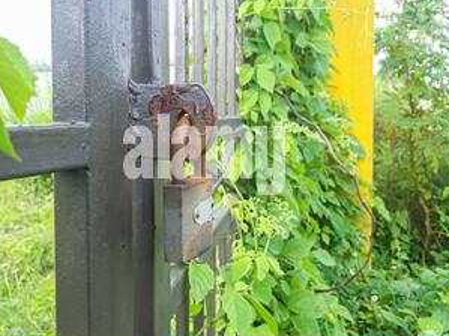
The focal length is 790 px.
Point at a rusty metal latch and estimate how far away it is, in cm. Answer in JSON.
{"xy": [183, 189], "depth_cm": 50.3}
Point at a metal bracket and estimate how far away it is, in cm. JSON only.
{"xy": [171, 102], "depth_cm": 49.8}
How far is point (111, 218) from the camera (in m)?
0.47
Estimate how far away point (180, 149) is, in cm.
50.8
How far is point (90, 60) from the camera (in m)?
0.45
